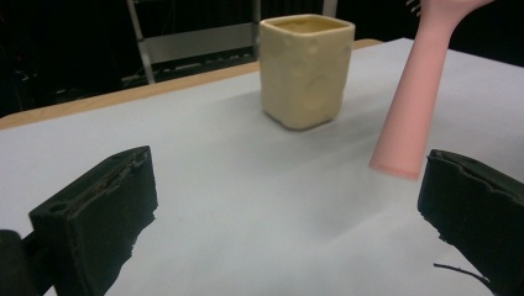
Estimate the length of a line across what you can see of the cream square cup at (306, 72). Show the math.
Physical size ≈ 9.8 cm
Edges: (261, 72), (347, 72)
Apparent size = 347 - 261 = 86 px
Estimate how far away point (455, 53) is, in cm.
54.4
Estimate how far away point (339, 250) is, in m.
0.195
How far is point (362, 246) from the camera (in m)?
0.197
